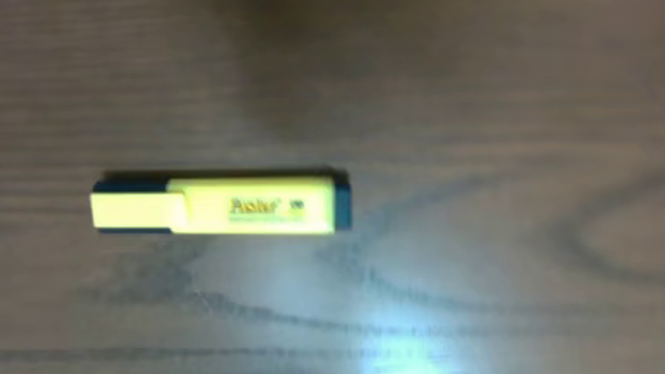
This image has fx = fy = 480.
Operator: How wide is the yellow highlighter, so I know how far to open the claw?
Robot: 3.1 centimeters, roughly.
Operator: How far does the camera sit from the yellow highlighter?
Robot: Depth: 21.3 centimeters.
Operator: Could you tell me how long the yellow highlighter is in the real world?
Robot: It's about 11.5 centimeters long.
